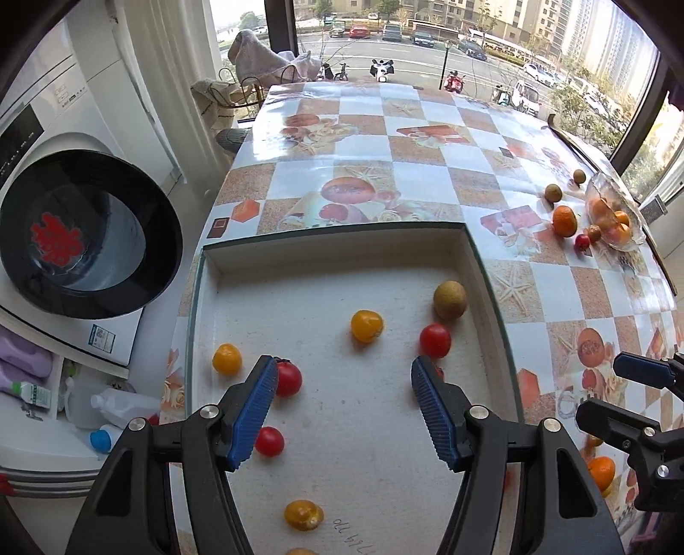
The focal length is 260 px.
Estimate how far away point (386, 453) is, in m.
0.147
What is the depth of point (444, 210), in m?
0.239
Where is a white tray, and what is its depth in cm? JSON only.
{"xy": [283, 295], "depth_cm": 19.7}
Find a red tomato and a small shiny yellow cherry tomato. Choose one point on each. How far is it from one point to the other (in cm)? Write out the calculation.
Red tomato: at (435, 338), depth: about 16.4 cm
Small shiny yellow cherry tomato: at (367, 322), depth: about 17.0 cm
Difference in the image plane: about 4.6 cm
Depth difference = 17.0 - 16.4 = 0.6 cm
Total distance = sqrt(difference in the image plane^2 + depth difference^2) = sqrt(4.6^2 + 0.6^2) = 4.6 cm
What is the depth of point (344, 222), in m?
0.232
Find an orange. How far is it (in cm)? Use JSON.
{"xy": [226, 361], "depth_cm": 15.9}
